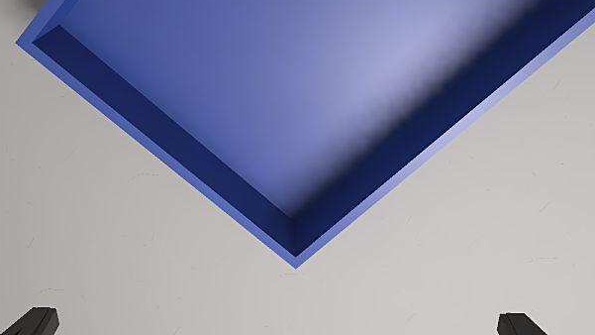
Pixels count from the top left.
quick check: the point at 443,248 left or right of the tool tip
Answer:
Right.
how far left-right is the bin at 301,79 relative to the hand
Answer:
Right: 0.3 inches.
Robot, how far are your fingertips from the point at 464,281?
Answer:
17.3 inches.
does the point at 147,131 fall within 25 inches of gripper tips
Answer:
Yes.
